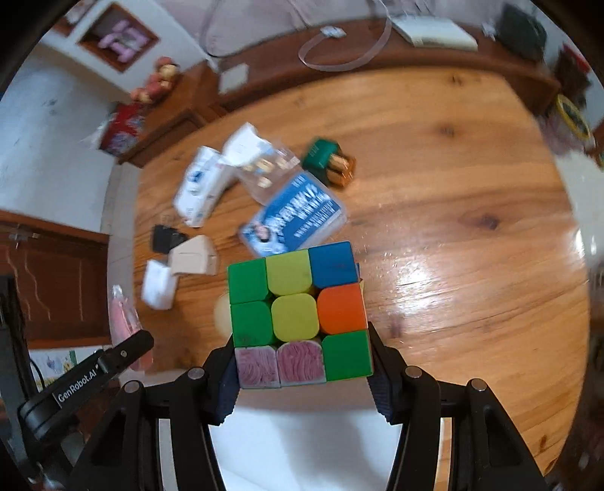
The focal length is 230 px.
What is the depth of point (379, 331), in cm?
20.2
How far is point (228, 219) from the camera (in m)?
0.26
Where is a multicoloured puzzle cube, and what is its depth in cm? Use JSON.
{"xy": [298, 317], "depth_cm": 9.1}
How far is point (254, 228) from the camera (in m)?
0.21
